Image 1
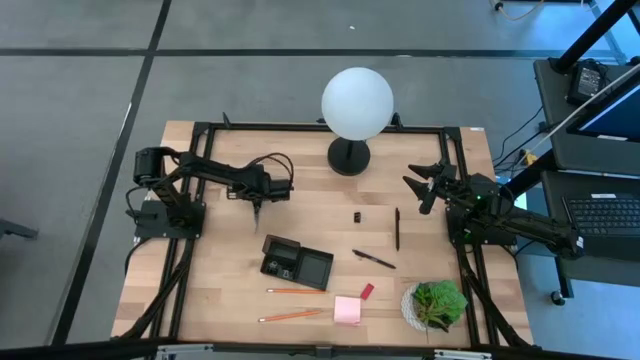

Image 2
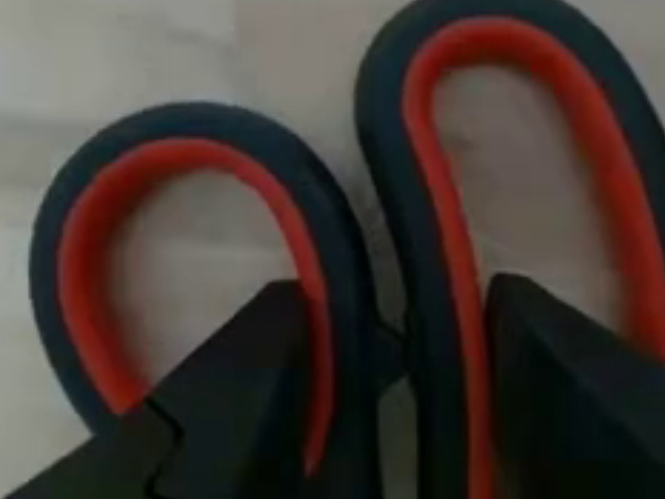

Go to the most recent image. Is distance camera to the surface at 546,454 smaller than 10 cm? yes
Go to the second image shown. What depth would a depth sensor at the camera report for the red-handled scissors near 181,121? 9.7 cm
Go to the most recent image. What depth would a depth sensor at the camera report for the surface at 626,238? 9.4 cm
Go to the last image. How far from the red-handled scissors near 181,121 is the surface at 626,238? 4.7 cm
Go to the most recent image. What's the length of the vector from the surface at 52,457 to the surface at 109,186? 3.2 cm
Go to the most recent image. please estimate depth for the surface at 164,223 10.2 cm
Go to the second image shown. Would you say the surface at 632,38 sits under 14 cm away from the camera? yes
